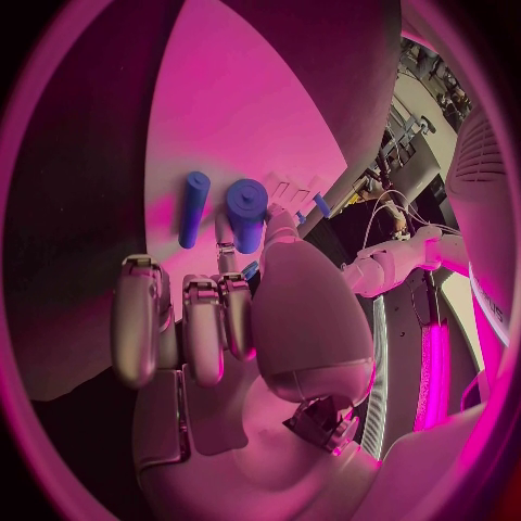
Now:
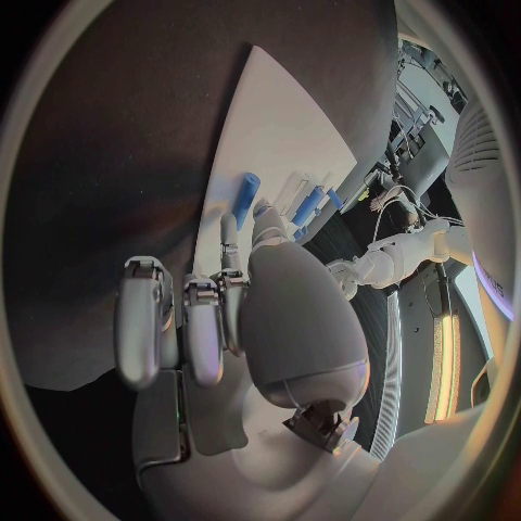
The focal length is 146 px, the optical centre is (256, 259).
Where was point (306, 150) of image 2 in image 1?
[287, 146]
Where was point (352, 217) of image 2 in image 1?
[339, 224]
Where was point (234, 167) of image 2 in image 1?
[184, 165]
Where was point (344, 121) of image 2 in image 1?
[335, 115]
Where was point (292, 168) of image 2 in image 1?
[269, 168]
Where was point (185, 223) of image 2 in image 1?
[129, 237]
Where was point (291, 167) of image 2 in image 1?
[268, 166]
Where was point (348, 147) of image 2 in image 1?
[339, 148]
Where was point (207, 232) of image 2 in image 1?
[162, 246]
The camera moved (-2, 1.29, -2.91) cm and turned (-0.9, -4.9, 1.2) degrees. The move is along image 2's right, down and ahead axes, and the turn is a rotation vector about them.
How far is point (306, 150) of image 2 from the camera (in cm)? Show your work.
In image 1: (287, 146)
Lens distortion: too large to triangulate
Depth ≈ 14.4 cm
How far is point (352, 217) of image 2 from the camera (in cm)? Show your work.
In image 1: (339, 224)
Lens distortion: too large to triangulate
Depth ≈ 229.7 cm
